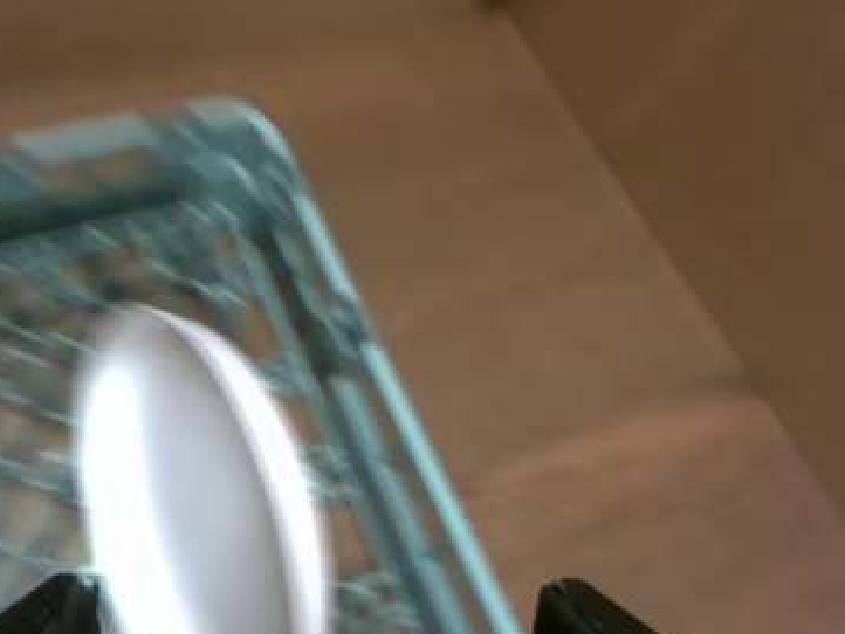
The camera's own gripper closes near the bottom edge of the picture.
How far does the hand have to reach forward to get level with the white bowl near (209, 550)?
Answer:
About 0.190m.
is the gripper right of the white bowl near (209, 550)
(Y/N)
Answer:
Y.
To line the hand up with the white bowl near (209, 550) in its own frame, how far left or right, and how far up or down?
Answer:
Left by 0.047m and down by 0.150m.
